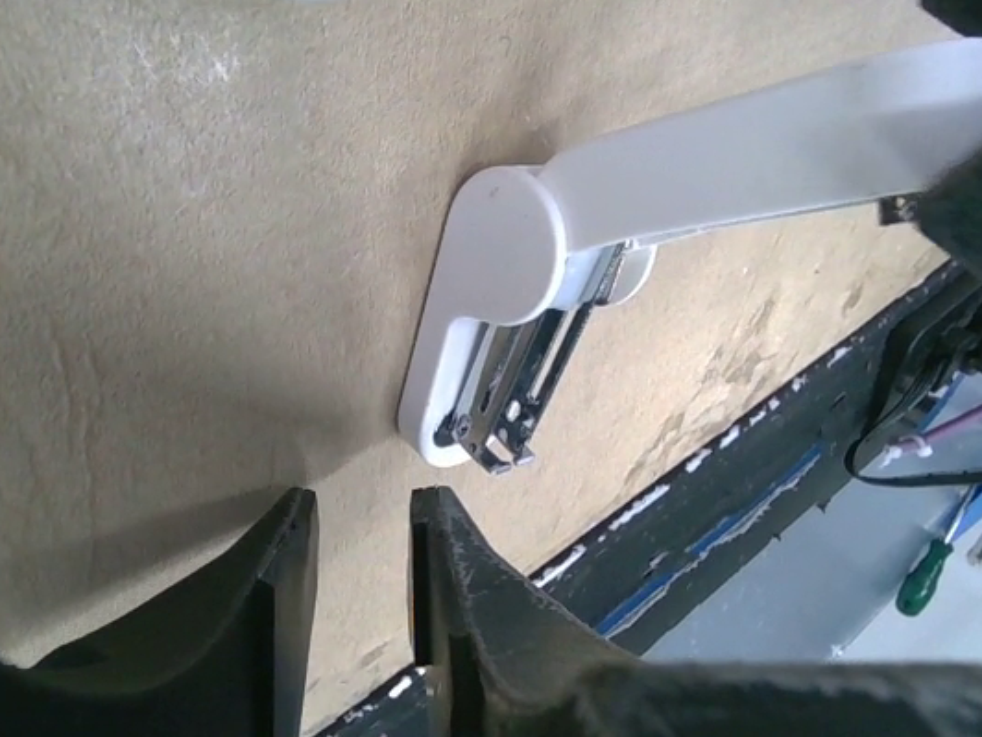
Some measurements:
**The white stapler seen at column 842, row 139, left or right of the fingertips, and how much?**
That's 2.2 in to the right.

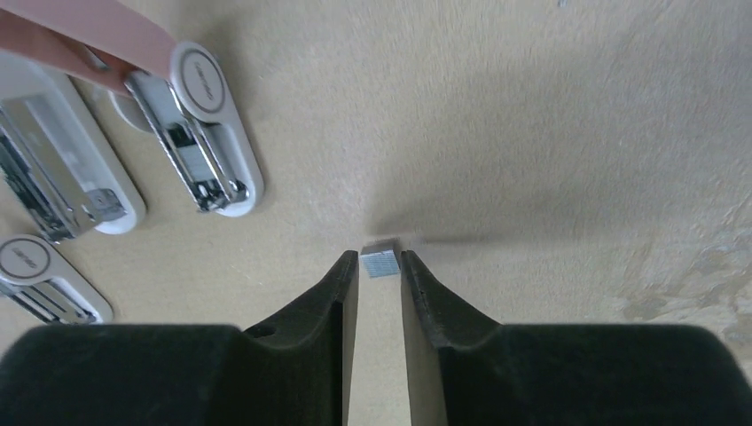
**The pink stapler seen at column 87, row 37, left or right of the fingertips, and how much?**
That's 2.8 in to the left.

